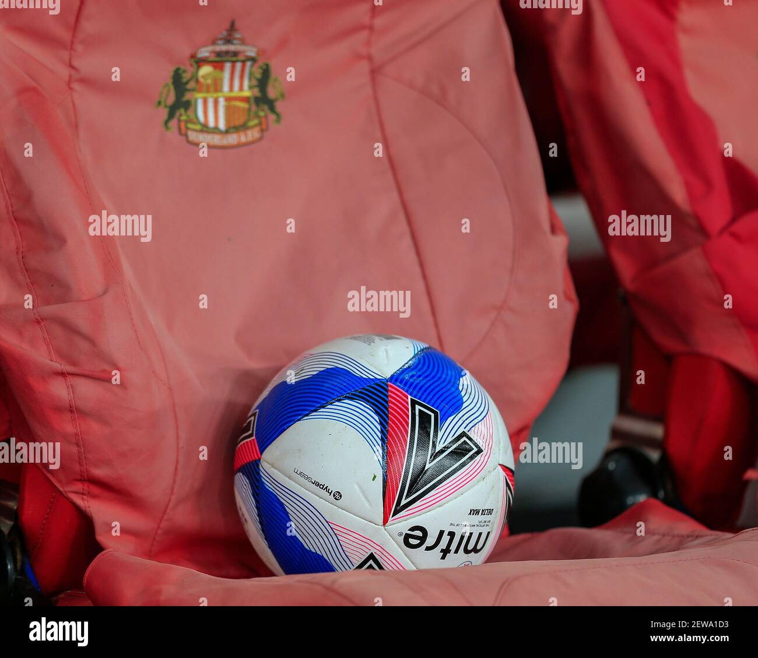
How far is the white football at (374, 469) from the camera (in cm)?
231.9
